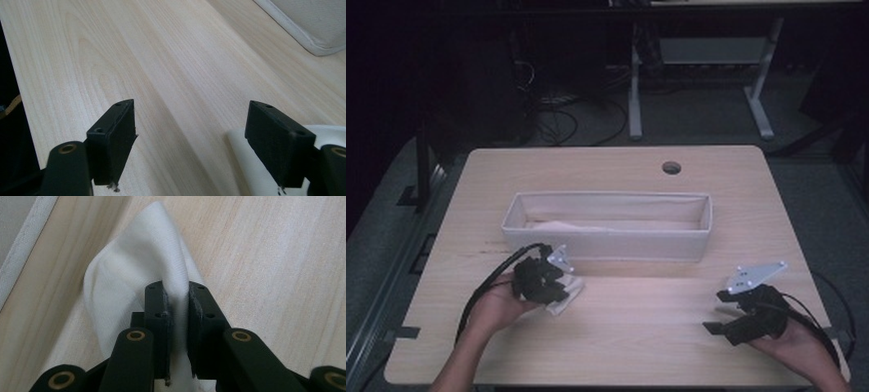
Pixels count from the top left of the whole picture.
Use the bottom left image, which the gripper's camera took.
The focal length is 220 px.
What depth would a depth sensor at the camera report for the surface at x=311, y=340 in centimeters? Reply in plain English.

It's 12.1 cm away.

Please tell me the depth of the surface at x=274, y=264 as seen from the camera. (Unit: centimeters) Reply in plain English.

12.2 cm or so.

Work out how far the surface at x=229, y=352 is from the camera's viewpoint. (Unit: centimeters) Reply in plain English.

About 6.8 cm from the camera.

I'm wondering how far the white cloth at x=142, y=265 is from the surface at x=255, y=259. (Unit: centimeters) Reply in plain English.

roughly 6.2 cm

The surface at x=255, y=259 or the surface at x=128, y=275, which one's closer? Reply in plain English.

The closer one is the surface at x=128, y=275.

how far away is the surface at x=229, y=352 from the surface at x=274, y=264
(Unit: centimeters) Reply in plain English.

Approximately 7.4 cm.

What is the direct line distance between the surface at x=2, y=352 and the surface at x=311, y=340 in centimeters? Reply in plain English.

16.1 cm

Looking at this photo, what's the depth of the white cloth at x=142, y=265 in centimeters? Reply in plain English.

The depth is 9.6 cm.

